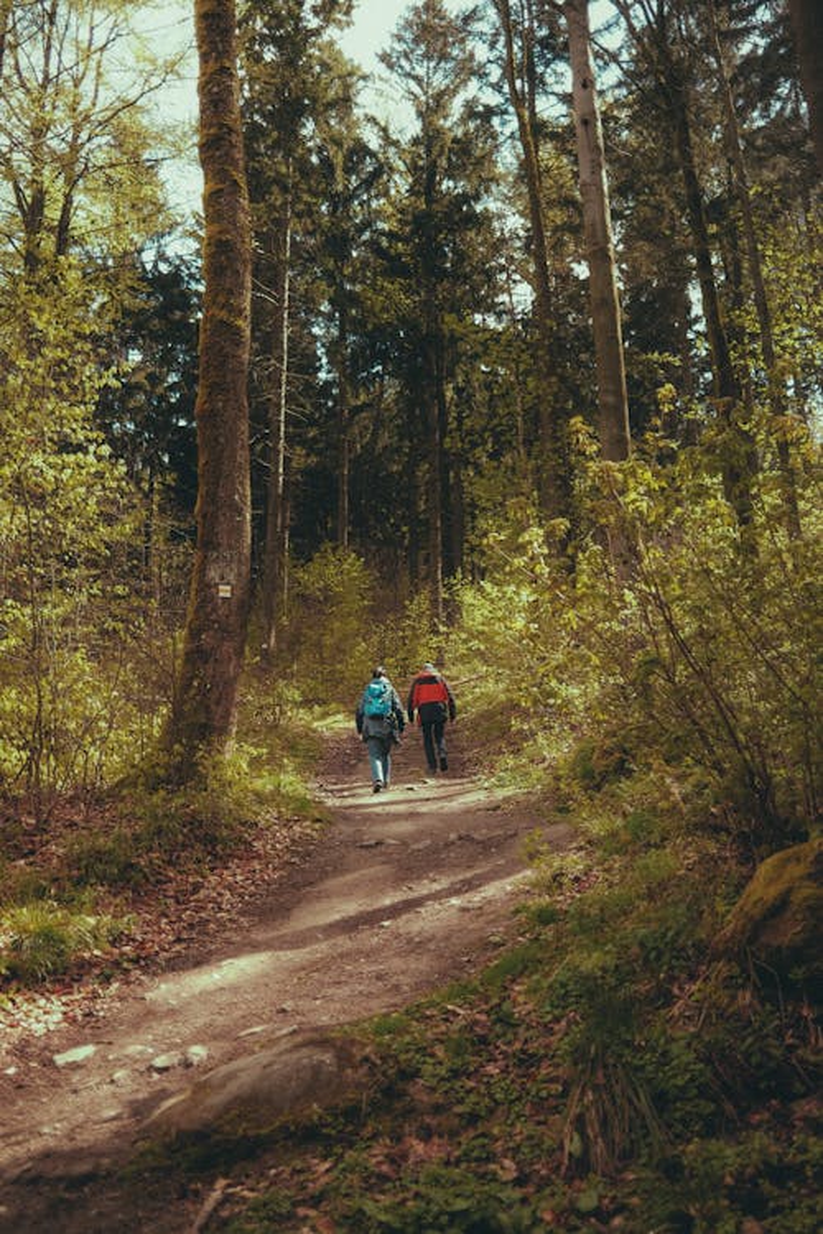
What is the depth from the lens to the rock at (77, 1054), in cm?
478.9
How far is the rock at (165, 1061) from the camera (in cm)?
466.8
